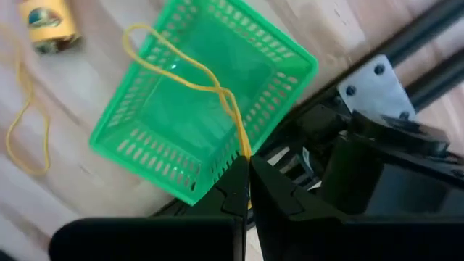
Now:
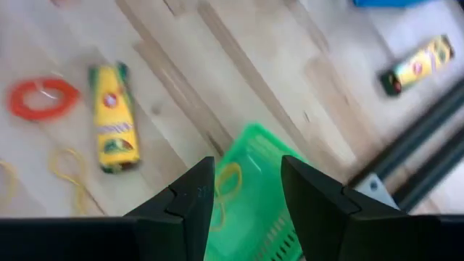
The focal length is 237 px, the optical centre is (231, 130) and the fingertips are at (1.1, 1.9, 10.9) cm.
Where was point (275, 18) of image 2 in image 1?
out of view
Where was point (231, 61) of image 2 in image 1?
out of view
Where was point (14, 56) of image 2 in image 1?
out of view
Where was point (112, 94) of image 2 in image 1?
out of view
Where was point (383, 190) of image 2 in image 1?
[392, 75]
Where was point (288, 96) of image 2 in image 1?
out of view
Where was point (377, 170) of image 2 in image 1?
[386, 52]
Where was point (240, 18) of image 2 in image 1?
out of view
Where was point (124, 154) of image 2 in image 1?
[55, 29]
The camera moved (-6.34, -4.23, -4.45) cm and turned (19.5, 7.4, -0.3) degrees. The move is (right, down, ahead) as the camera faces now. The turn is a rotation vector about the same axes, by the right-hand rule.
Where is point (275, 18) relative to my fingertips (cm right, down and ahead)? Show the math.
Same point in image 1: out of view, so can't triangulate
Depth by eye: about 28.5 cm
Right of the camera = (x - centre x) * depth / focal length = (275 - 231) * 28.5 / 237 = 5.3 cm
Down from the camera = (y - centre y) * depth / focal length = (18 - 130) * 28.5 / 237 = -13.5 cm
Offset = (right, down, depth) - fingertips = (5.3, -13.5, 28.5) - (1.1, 1.9, 10.9) = (4.2, -15.4, 17.6) cm
Between the fingers? no
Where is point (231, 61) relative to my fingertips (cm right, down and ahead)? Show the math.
Same point in image 1: out of view, so can't triangulate
Depth by eye: about 27.3 cm
Right of the camera = (x - centre x) * depth / focal length = (231 - 231) * 27.3 / 237 = 0.0 cm
Down from the camera = (y - centre y) * depth / focal length = (61 - 130) * 27.3 / 237 = -7.9 cm
Offset = (right, down, depth) - fingertips = (0.0, -7.9, 27.3) - (1.1, 1.9, 10.9) = (-1.1, -9.8, 16.4) cm
Between the fingers? no
